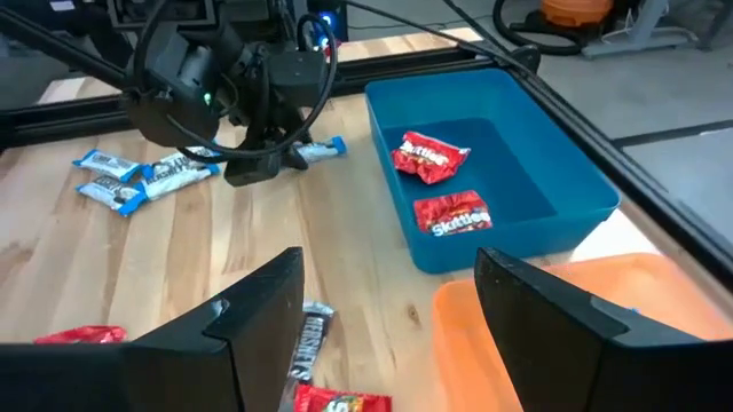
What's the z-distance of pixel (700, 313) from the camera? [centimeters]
25.3 cm

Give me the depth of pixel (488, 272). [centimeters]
10.0 cm

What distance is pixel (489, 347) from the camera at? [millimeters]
296 mm

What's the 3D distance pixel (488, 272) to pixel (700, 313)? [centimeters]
25.6 cm

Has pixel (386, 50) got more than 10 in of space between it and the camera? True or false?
true

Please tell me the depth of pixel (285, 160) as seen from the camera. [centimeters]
42.2 cm

